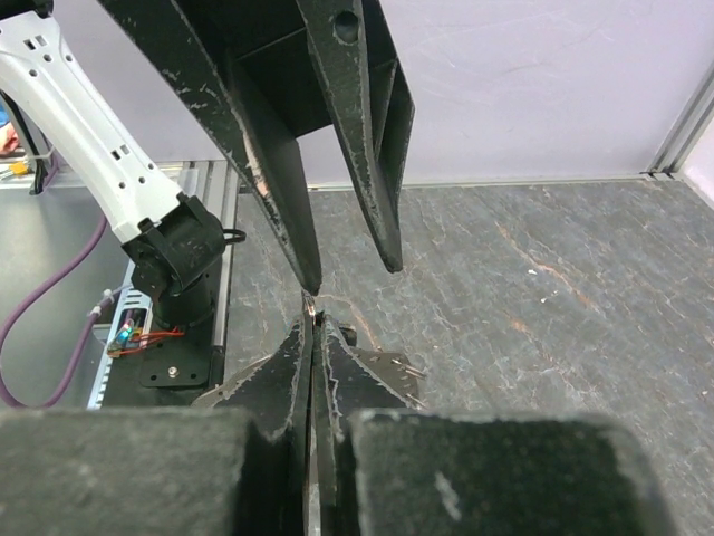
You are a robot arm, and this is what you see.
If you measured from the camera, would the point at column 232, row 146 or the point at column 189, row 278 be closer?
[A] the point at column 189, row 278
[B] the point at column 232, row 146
[B]
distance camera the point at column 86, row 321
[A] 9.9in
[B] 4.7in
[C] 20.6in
[C]
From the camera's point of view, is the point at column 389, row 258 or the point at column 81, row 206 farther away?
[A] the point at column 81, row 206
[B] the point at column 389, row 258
[A]
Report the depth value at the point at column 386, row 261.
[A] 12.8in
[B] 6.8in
[B]
